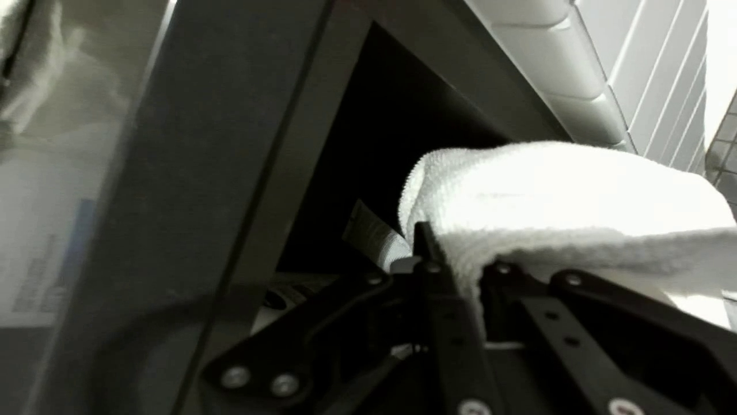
Who's farther from the camera here, the point at (584,138) or the point at (237,200)?

point at (584,138)

The point at (259,178): how much farther than the point at (599,361)? Measure in centimetres. Just the number.

4.4

Tell which is farther away: the point at (656,323) or the point at (585,381).

point at (656,323)

Along the viewing direction, how far away is the point at (189,49)? Measure in centimetres. Just the number.

9.9

How far would I have to move to get from the point at (259,178) to the point at (189,49) in a straight line? Measure in centimetres. Just the number.

3.9

Straight-line distance, the point at (585,381) to the point at (656,323)? Measure in centimetres. Just the number.

4.1

